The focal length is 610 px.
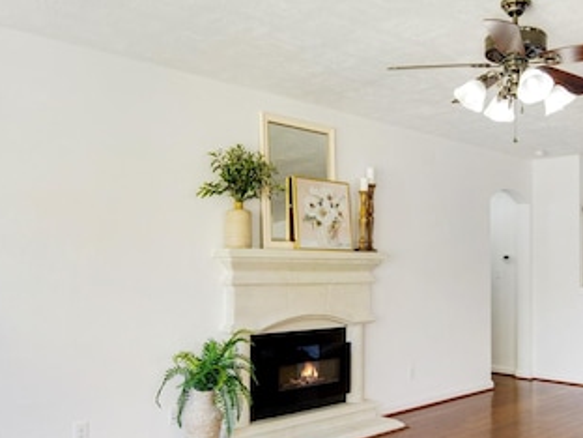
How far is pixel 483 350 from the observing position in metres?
6.28

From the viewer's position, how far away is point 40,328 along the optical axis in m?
3.78

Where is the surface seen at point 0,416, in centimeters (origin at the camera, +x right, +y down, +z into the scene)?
(-159, 112, 364)

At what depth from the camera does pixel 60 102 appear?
399 centimetres

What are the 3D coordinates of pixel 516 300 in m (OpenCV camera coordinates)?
(2.81, 1.00, 7.18)

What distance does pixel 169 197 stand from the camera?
431 centimetres

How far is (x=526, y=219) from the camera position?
23.3 feet

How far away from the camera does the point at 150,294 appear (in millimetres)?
4171

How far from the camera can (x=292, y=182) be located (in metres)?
4.81

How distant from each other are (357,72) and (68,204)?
6.51 feet

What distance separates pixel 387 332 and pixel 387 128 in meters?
1.86

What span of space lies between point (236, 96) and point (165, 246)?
1220 mm

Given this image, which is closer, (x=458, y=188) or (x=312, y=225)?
(x=312, y=225)

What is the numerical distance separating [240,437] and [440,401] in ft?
7.73

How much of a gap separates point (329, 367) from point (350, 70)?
7.80 feet

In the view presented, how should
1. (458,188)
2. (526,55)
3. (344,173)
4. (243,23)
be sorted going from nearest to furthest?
(526,55) → (243,23) → (344,173) → (458,188)

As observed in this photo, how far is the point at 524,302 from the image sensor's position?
707cm

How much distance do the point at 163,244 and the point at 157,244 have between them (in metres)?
0.04

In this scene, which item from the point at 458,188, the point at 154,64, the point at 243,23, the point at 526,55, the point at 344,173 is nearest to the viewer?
the point at 526,55

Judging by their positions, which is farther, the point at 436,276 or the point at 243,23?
the point at 436,276

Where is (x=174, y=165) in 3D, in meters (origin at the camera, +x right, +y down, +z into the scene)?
(-0.75, -0.34, 4.35)

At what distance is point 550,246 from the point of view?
6.88 metres

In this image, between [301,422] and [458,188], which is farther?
[458,188]
